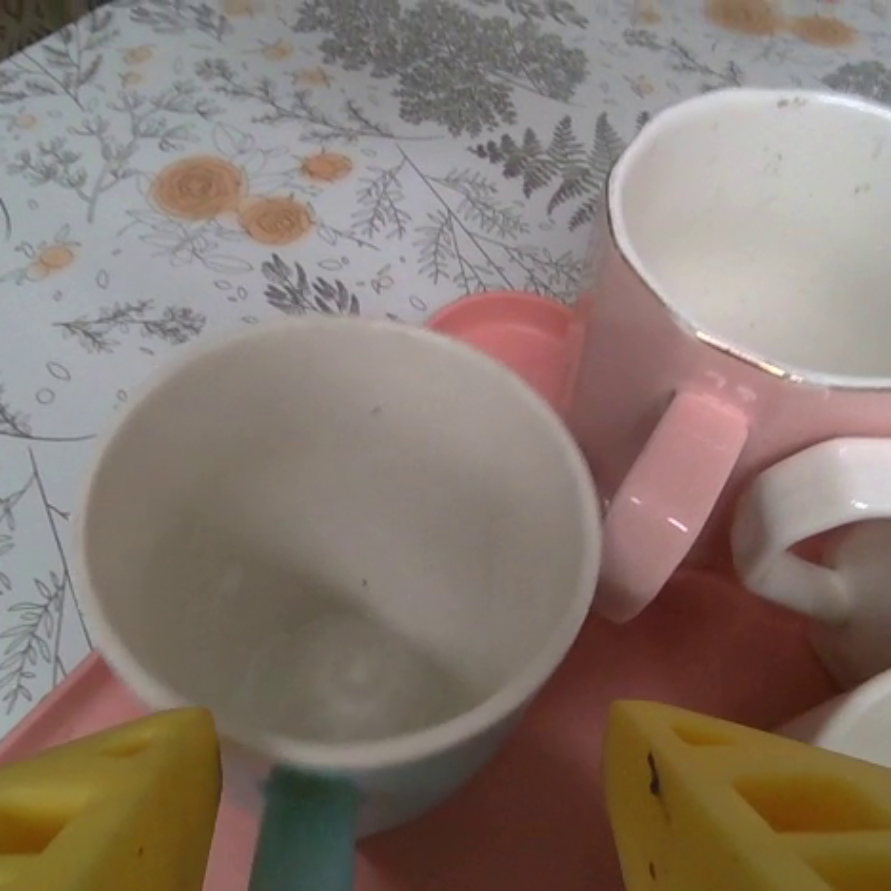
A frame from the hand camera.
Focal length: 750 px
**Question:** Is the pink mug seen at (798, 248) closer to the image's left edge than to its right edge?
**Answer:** no

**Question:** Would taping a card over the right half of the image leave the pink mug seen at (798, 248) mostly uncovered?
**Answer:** no

